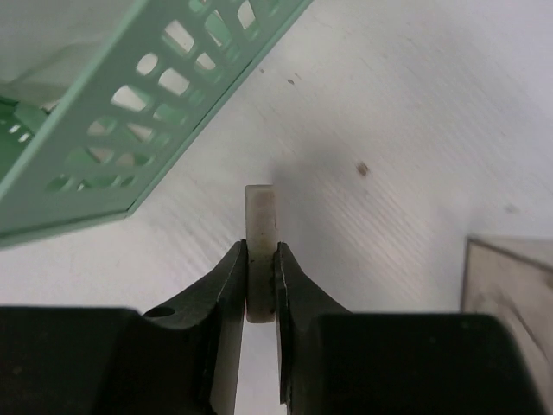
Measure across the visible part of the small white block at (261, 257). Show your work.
Real size ≈ 5.3 cm
Edge pixels: (261, 185), (261, 322)
Size in the image = 322 - 185 = 137 px
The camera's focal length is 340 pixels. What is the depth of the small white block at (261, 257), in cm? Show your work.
Depth = focal length × real size / size in the image = 340 × 5.3 / 137 = 13.2 cm
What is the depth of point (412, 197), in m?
0.166
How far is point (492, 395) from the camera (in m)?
0.029
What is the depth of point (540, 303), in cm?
11.7
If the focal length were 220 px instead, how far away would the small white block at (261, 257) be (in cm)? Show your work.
Depth = focal length × real size / size in the image = 220 × 5.3 / 137 = 8.5 cm
